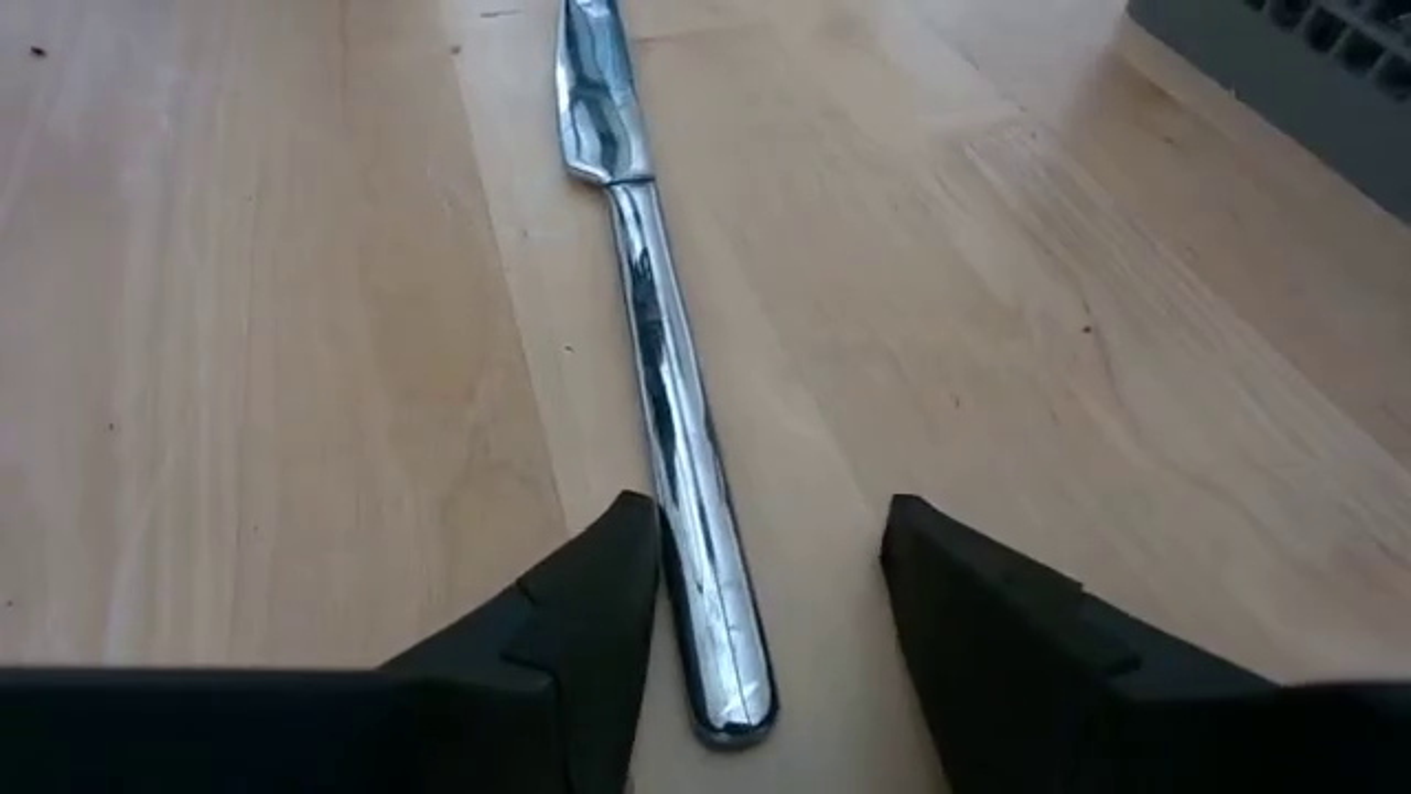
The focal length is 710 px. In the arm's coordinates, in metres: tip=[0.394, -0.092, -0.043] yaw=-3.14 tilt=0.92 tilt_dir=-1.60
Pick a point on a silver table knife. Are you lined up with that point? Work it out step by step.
Silver table knife: pixel (600, 113)
Spot straight below the gripper: (776, 520)
Gap right in the picture ≈ -0.034 m
Gap up in the picture ≈ 0.092 m
Picture right, in the arm's axes = (cos(yaw), sin(yaw)) = (cos(-3.14), sin(-3.14)) = (-1.000, -0.002)
Picture up, in the arm's axes = (-sin(yaw), cos(yaw)) = (0.002, -1.000)
Move = gap right × picture right + gap up × picture up = -0.034 × (-1.000, -0.002) + 0.092 × (0.002, -1.000) = (0.034, -0.092) m
Target = tip + move = (0.394, -0.092) + (0.034, -0.092) = (0.428, -0.184) m
Distance to move = √(0.034² + (-0.092)²) = 0.098 m
Lined up (within 0.02 m)? 0.098 ≥ 0.02, so no
